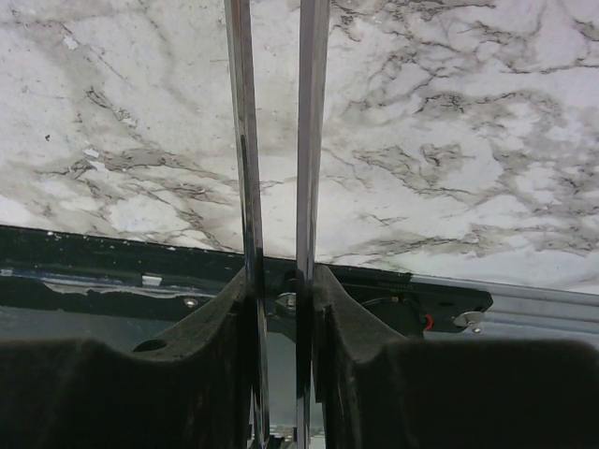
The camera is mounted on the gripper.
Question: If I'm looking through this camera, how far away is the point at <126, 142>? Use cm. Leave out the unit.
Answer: 22.0

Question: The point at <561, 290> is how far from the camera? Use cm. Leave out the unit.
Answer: 34.5

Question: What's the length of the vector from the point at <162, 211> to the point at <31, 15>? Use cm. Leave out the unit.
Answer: 13.2

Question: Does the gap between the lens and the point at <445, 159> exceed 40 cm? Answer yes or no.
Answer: no

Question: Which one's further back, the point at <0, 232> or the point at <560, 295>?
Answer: point at <560, 295>

